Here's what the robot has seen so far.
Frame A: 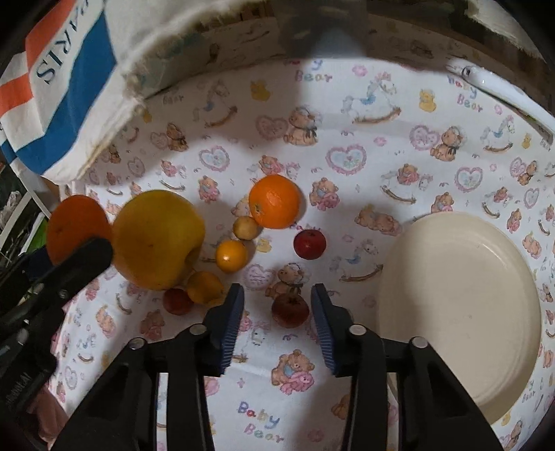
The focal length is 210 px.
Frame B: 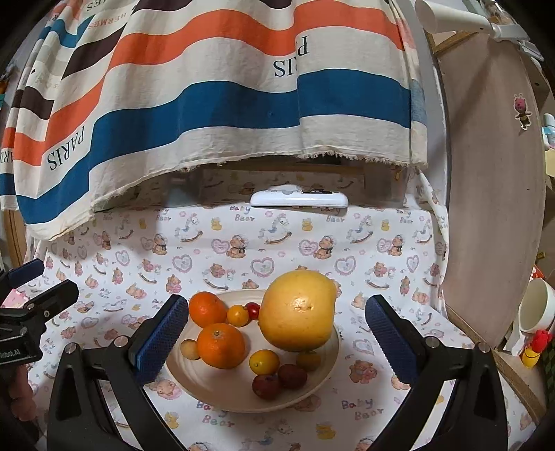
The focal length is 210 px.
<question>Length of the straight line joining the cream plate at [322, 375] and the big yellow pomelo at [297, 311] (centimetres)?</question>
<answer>6.8 centimeters</answer>
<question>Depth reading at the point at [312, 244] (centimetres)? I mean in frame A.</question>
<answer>17.0 centimeters</answer>
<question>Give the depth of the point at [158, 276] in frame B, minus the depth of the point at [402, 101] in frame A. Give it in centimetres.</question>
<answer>20.8 centimeters</answer>
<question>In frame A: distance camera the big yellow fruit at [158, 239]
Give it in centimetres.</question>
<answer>13.2 centimeters</answer>
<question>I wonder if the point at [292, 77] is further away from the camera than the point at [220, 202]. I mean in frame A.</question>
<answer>no</answer>
